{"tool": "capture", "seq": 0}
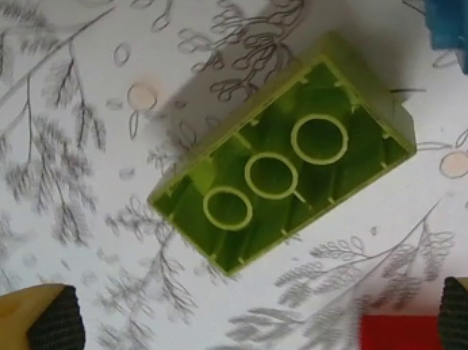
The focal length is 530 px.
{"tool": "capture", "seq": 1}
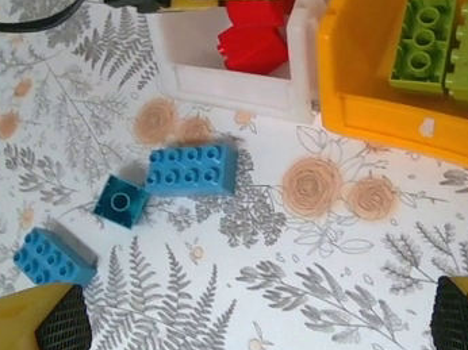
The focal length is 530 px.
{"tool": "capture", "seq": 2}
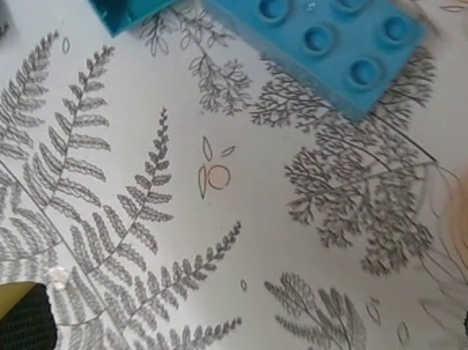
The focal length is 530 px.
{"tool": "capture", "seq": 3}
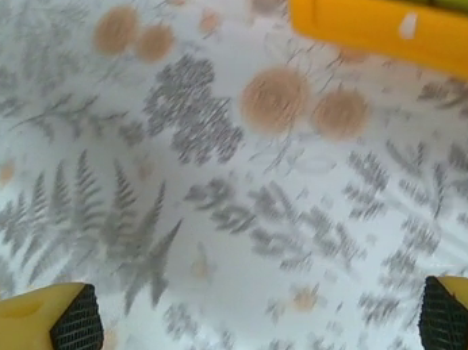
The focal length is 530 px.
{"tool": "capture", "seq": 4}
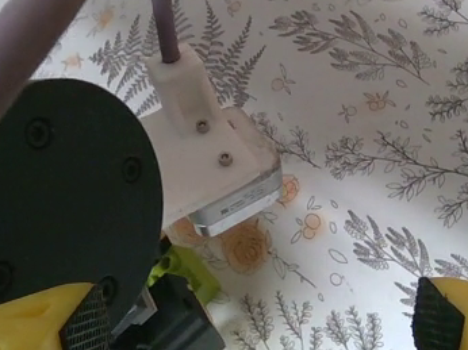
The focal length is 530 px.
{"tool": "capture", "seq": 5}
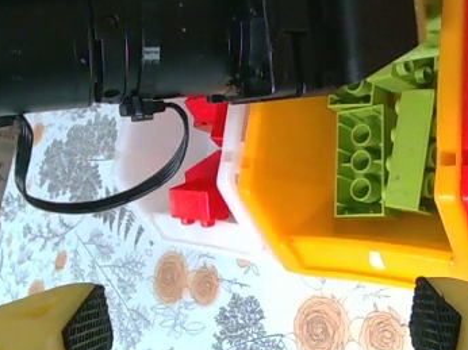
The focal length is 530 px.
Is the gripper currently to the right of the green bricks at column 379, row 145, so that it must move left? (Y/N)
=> N
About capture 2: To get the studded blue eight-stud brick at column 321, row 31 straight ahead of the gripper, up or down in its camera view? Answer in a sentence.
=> To be aimed dead at the studded blue eight-stud brick at column 321, row 31, I should move in my camera view up.
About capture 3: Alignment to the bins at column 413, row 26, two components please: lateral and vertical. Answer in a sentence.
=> Lining the jaws up with the bins at column 413, row 26 requires a translation of 7.3 cm to the right and 0.1 cm up.
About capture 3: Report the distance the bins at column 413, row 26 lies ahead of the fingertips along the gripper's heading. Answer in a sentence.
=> Along where the gripper points, the separation between its tips and the bins at column 413, row 26 is 16.5 cm.
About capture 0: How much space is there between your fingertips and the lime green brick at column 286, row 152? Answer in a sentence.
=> The gap between the jaw tips and the lime green brick at column 286, row 152 is about 4.3 cm.
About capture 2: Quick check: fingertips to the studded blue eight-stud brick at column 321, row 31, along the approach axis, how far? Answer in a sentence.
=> In the gripper's forward direction, the gap from the tips to the studded blue eight-stud brick at column 321, row 31 measures 7.7 cm.
